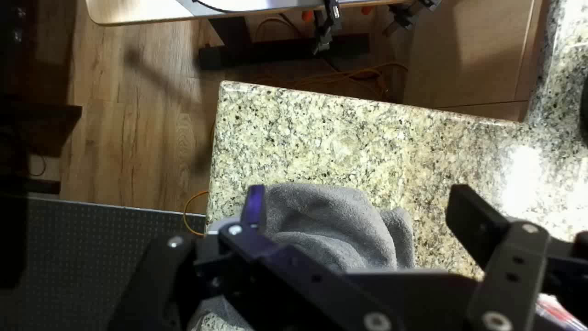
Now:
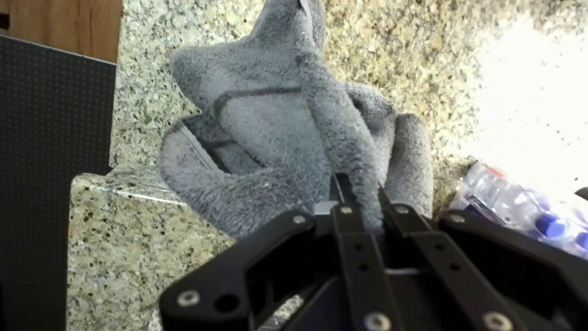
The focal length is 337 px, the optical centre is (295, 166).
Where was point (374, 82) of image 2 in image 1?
[424, 245]
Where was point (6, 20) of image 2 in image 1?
[58, 186]
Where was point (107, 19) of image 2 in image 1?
[147, 175]
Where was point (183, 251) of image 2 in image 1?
out of view
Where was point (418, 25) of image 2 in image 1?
hidden
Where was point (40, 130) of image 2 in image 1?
[81, 281]
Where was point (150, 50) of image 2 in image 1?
hidden
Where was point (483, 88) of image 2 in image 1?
hidden
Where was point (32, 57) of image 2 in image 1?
[79, 214]
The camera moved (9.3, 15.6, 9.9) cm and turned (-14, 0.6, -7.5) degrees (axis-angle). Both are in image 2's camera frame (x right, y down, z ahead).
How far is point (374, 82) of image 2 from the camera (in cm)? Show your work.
Same point in image 1: (424, 245)
Lens distortion: small
Without the rotation = (424, 245) rotated by (14, -0.6, 7.5) degrees = (410, 177)
Shift in y = 177 - 82 = 95 px
Pixels from centre = 177 - 166 = 11 px
Depth = (focal length * move down - pixels from centre * move ahead) / shift = (337 * 15.6 - 11 * 9.9) / 95 = (5257.2 - 108.9) / 95 = 5148.3 / 95 = 54.2 cm
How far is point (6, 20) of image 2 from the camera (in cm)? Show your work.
Same point in image 1: (58, 186)
Lens distortion: small
Without the rotation = (58, 186) rotated by (14, -0.6, 7.5) degrees = (51, 70)
Shift in y = 70 - 20 = 50 px
Pixels from centre = 70 - 166 = -96 px
Depth = (focal length * move down - pixels from centre * move ahead) / shift = (337 * 15.6 - (-96) * 9.9) / 50 = (5257.2 - (-950.4)) / 50 = 6207.6 / 50 = 124.2 cm
